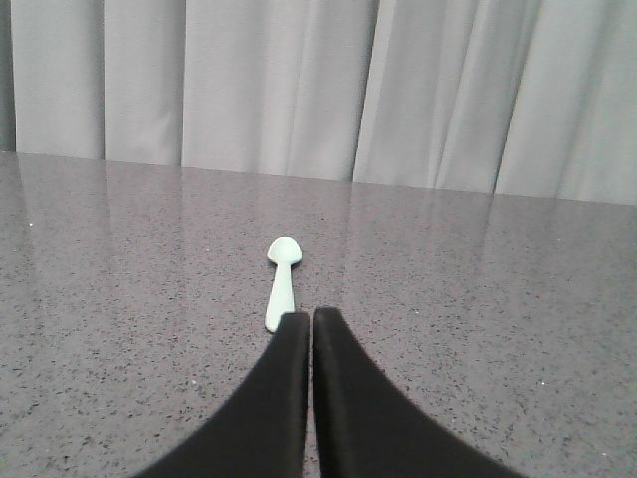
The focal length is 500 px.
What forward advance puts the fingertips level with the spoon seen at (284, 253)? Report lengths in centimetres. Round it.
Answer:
Approximately 32 cm.
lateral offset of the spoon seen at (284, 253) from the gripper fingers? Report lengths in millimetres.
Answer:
Left 16 mm.
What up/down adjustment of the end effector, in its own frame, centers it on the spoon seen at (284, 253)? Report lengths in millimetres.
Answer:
Down 131 mm.
